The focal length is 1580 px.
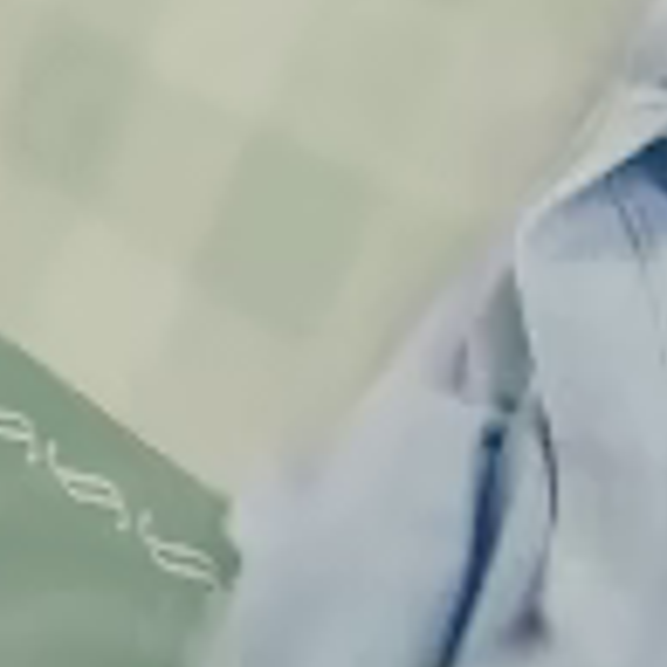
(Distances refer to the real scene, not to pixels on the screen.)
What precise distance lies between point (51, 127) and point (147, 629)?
0.13 m

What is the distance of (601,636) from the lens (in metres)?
0.29

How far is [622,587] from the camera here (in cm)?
29.1

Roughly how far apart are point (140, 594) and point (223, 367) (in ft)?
0.20

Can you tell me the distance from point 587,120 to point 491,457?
6.8 cm

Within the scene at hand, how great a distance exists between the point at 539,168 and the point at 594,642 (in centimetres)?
9.6

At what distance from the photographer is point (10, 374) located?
0.41 m

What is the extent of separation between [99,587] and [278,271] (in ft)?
0.30

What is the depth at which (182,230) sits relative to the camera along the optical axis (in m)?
0.38

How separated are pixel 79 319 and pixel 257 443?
0.07 metres

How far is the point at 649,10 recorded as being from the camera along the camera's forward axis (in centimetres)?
31.0

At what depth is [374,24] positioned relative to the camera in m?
0.35

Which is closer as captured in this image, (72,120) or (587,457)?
(587,457)

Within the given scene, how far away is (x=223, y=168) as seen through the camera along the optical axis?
377 mm

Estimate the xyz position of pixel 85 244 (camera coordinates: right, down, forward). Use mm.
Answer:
(-62, -22, 401)

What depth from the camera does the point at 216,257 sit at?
1.227 feet

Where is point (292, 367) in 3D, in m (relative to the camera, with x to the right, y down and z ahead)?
(-0.009, 0.008, 0.357)

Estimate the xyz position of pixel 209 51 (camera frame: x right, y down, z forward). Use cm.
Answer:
(-2.9, -6.5, 38.3)

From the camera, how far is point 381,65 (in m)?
0.35
